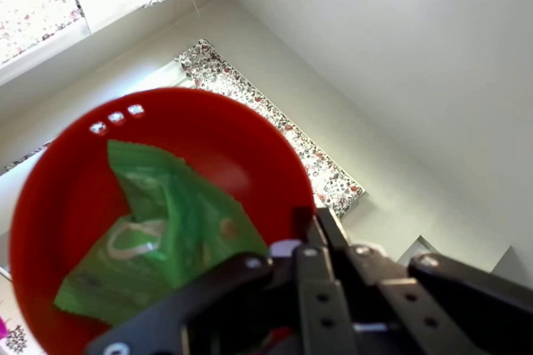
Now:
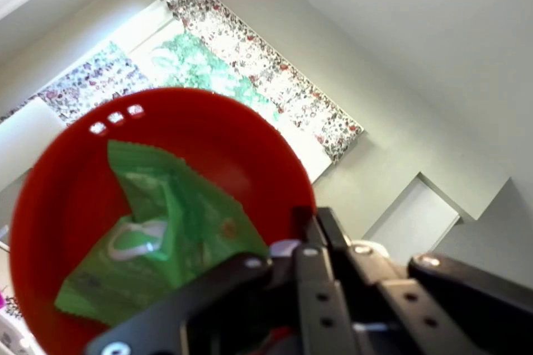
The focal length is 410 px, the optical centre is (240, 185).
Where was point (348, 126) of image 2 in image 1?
[350, 186]
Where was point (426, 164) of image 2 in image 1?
[427, 228]
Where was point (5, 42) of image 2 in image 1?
[27, 92]
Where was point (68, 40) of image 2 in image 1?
[86, 93]
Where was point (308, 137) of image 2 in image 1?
hidden
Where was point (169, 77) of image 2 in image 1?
hidden
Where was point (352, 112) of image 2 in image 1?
[353, 173]
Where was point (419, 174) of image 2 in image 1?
[419, 237]
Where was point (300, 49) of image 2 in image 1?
[304, 112]
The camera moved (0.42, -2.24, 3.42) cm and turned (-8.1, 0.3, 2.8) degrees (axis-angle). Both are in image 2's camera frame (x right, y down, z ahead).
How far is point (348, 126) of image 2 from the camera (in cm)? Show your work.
Match in image 1: (350, 186)
Lens distortion: small
With the camera's turn undone = (350, 186) rotated by (8.1, -0.3, -2.8) degrees = (347, 122)
Parallax in y = 122 − 126 = -4 px, too small to triangulate
Estimated depth ≈ 220.6 cm
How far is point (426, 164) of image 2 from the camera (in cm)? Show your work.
Match in image 1: (427, 228)
Lens distortion: small
With the camera's turn undone = (427, 228) rotated by (8.1, -0.3, -2.8) degrees = (424, 161)
Parallax in y = 161 − 164 = -3 px, too small to triangulate
Estimated depth ≈ 219.0 cm
